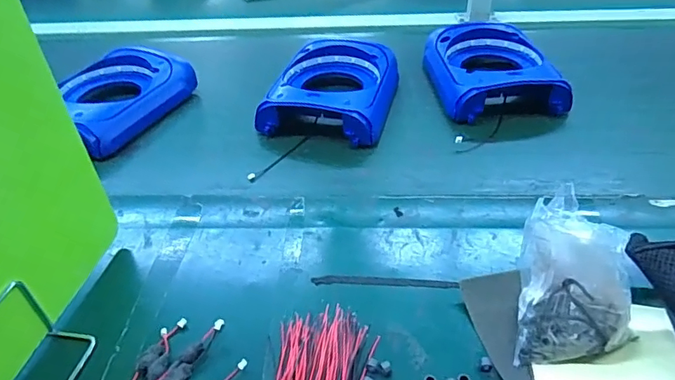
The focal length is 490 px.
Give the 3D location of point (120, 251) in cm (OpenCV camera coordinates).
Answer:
(-23.3, 6.6, 52.4)

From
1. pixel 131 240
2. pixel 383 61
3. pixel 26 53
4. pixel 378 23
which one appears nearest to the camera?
pixel 26 53

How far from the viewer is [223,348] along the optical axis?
1.392 ft

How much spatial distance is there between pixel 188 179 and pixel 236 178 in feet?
0.201

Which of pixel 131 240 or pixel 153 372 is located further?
pixel 131 240

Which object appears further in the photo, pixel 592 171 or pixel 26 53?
pixel 592 171

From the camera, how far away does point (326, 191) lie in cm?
58.0

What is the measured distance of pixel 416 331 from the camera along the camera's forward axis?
431mm

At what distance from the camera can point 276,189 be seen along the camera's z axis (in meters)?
0.588

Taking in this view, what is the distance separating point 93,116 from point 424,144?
438mm

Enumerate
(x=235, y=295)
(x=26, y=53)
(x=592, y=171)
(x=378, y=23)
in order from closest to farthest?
1. (x=26, y=53)
2. (x=235, y=295)
3. (x=592, y=171)
4. (x=378, y=23)

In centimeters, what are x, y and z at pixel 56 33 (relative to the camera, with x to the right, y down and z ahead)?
(-49.5, -27.4, 85.0)

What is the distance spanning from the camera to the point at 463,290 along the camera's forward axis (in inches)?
17.72

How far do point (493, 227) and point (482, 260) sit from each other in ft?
0.169

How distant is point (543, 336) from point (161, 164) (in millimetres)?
490

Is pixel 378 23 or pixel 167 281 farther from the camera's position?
pixel 378 23

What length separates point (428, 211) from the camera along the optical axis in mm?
542

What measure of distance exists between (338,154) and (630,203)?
0.342m

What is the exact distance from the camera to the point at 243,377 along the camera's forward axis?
403 mm

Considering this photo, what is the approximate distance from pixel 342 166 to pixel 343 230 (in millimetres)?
115

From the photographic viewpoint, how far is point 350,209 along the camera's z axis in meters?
0.554

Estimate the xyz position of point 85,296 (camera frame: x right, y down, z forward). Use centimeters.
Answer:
(-24.6, 10.4, 47.6)

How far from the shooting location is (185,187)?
1.974 ft
